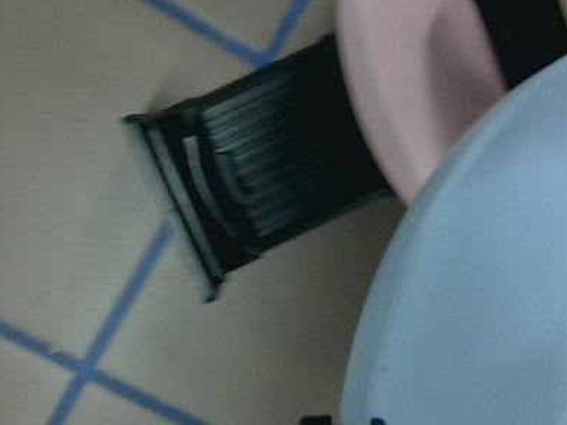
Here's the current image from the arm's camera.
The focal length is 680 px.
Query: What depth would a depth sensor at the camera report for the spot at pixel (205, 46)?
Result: Around 44.8 cm.
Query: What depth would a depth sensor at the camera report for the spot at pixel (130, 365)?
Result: Around 44.7 cm.
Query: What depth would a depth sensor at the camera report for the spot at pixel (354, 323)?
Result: Around 49.3 cm.
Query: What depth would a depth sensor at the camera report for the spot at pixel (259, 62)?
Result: Around 45.7 cm.
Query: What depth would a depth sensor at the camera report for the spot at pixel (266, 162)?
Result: Around 39.0 cm.
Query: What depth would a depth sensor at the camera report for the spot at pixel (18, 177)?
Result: Around 42.0 cm.
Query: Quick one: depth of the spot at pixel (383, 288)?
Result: Around 15.7 cm.
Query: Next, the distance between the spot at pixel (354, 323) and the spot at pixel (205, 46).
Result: Around 22.1 cm.
